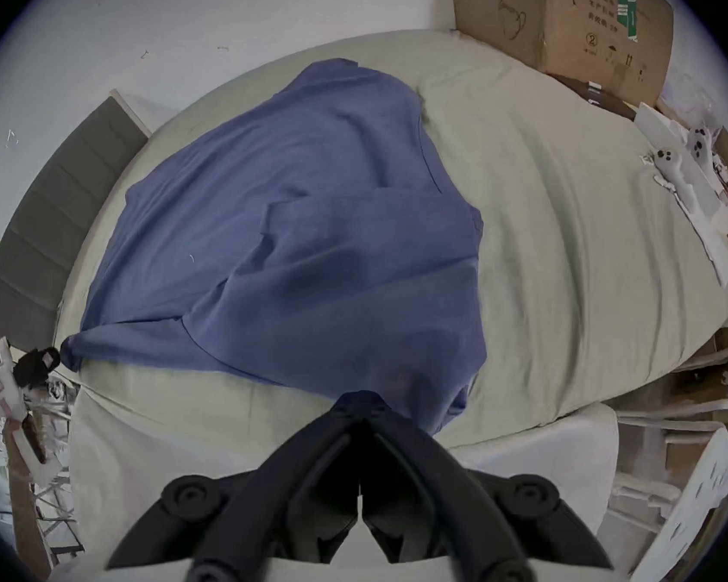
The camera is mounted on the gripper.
Operator: Work out how far point (390,432) is from the camera's viewpoint.
A. 3 in
B. 2 in
C. 1 in
Robot: A.
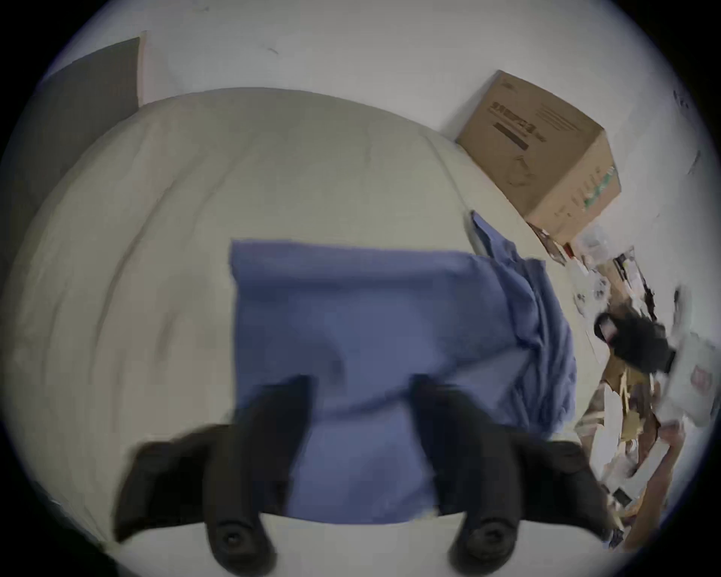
Operator: Work out how far point (231,307) is from the camera's viewpoint.
A. 3 in
B. 2 in
C. 11 in
D. 6 in
Robot: D.
